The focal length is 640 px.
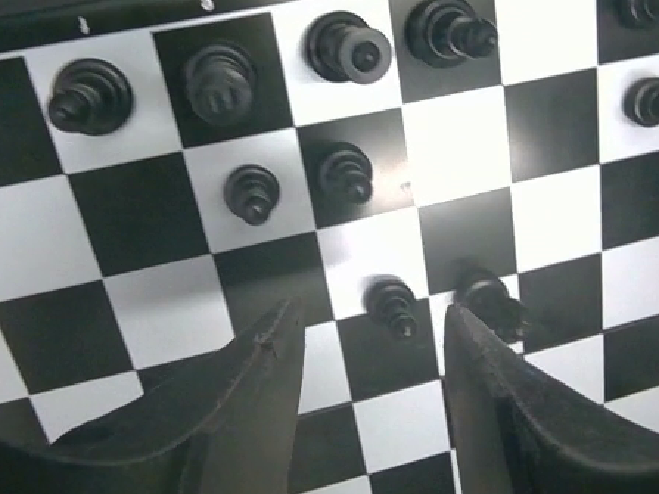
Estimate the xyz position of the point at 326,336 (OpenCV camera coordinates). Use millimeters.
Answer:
(0, 29, 208)

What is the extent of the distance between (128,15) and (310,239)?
0.078 meters

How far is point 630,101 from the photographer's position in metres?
0.195

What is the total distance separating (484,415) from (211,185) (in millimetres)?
118

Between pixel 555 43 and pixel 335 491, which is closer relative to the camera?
pixel 555 43

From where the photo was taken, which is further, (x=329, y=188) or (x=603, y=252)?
(x=603, y=252)

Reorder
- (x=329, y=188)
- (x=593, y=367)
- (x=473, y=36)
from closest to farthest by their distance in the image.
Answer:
(x=473, y=36)
(x=329, y=188)
(x=593, y=367)

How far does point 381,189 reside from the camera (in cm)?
19.3

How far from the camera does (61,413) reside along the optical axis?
0.666 ft

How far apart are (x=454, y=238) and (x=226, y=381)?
0.402 feet

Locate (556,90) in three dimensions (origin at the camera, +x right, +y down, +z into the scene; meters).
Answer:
(0.070, -0.048, 0.191)

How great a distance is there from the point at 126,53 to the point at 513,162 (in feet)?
0.381

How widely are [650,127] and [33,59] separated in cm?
18.0

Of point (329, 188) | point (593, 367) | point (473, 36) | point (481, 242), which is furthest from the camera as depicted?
point (593, 367)

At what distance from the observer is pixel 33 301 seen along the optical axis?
0.189m

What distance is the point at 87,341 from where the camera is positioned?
0.642 feet

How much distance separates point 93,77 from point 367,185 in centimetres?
7.6

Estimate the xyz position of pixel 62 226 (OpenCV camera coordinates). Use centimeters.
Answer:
(-7.3, -0.6, 18.2)

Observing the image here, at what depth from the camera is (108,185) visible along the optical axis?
0.591ft

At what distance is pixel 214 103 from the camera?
13.7 cm

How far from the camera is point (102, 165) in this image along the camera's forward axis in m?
0.178

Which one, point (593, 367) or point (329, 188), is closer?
point (329, 188)

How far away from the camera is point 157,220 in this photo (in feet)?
0.610
